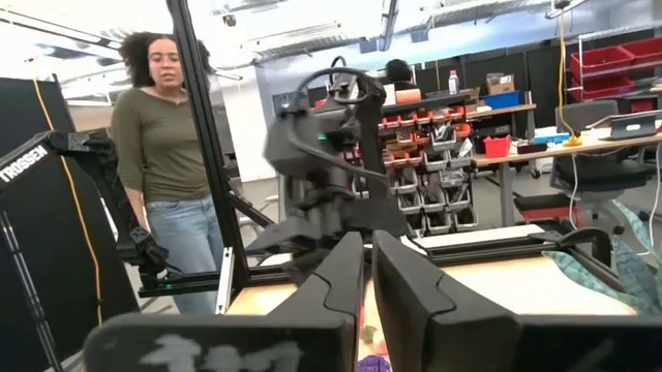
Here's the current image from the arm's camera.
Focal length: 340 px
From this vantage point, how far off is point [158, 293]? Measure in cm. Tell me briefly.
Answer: Measured from the camera, point [158, 293] is 81 cm away.
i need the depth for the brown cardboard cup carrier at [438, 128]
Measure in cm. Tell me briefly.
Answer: I can't find the brown cardboard cup carrier in this picture.
